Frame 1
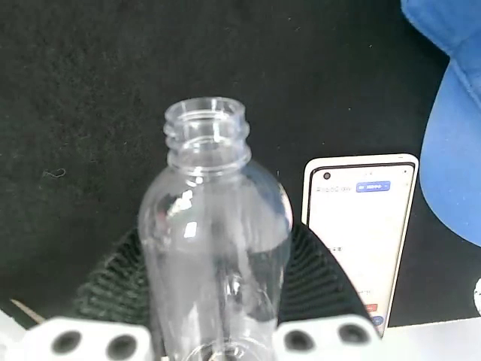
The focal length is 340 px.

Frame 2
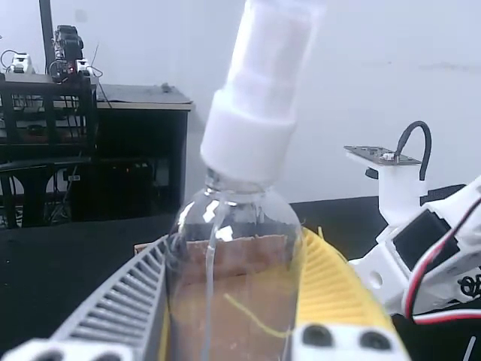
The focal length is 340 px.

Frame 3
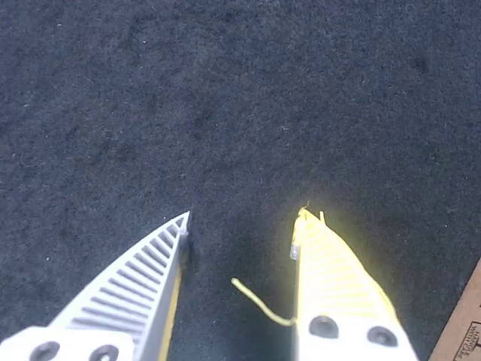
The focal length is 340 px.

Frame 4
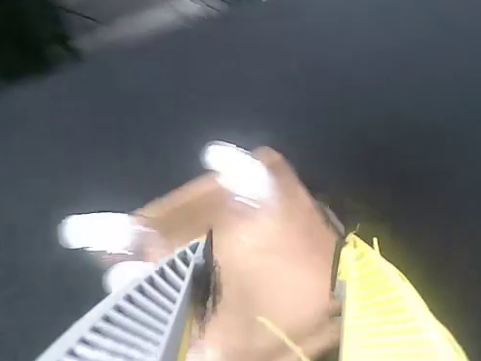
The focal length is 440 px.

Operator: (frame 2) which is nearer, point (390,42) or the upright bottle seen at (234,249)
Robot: the upright bottle seen at (234,249)
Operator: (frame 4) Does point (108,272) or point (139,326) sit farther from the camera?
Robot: point (108,272)
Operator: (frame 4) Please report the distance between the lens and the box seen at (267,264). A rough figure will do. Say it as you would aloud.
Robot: three hundred seventy-four millimetres
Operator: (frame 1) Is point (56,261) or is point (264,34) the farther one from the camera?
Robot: point (56,261)
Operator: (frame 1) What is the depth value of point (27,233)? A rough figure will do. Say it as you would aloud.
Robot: two hundred nineteen millimetres
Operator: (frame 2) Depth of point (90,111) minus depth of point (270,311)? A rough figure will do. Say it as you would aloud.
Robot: one thousand one hundred twenty-four millimetres
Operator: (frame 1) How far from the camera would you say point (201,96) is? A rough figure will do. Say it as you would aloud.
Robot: one hundred ninety-nine millimetres
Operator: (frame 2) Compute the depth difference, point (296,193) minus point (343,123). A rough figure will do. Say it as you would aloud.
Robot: two hundred fifty-three millimetres
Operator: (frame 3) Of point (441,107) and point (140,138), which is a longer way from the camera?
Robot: point (441,107)
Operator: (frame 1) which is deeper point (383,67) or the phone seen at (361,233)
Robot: the phone seen at (361,233)
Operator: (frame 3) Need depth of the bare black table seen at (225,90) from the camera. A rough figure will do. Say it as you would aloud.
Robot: one hundred eighty-eight millimetres
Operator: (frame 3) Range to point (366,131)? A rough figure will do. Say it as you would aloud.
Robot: one hundred ninety-five millimetres
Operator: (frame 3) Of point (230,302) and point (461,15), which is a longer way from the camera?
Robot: point (461,15)
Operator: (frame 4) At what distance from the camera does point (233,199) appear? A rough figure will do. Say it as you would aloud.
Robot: four hundred millimetres
